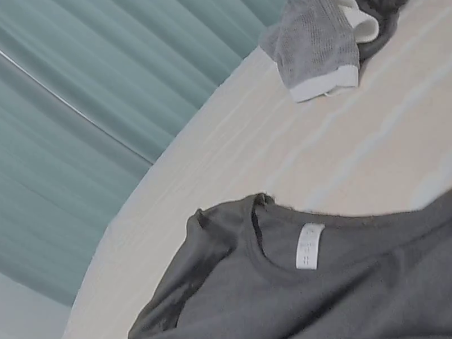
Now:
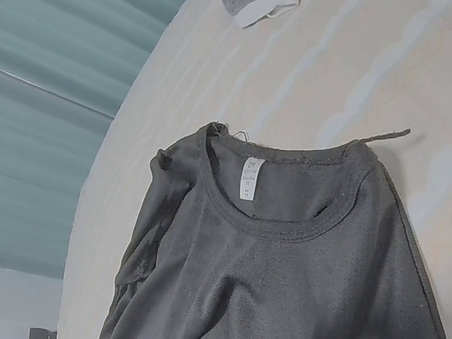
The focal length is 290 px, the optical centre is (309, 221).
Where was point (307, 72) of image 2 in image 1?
[368, 158]
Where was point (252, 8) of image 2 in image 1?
[310, 84]
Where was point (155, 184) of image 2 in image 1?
[192, 242]
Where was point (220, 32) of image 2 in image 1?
[274, 102]
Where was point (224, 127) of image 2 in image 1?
[272, 199]
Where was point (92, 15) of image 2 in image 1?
[149, 62]
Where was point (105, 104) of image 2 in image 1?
[146, 148]
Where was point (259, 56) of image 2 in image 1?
[314, 133]
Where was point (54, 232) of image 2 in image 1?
[73, 259]
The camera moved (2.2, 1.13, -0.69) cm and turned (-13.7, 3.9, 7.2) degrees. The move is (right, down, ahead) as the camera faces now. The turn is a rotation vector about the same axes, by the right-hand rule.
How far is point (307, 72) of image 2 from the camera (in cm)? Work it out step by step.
Match in image 1: (368, 158)
Lens distortion: too large to triangulate
Depth ≈ 20.5 cm
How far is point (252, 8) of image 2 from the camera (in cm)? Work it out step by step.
Match in image 1: (310, 84)
Lens distortion: too large to triangulate
Depth ≈ 29.0 cm
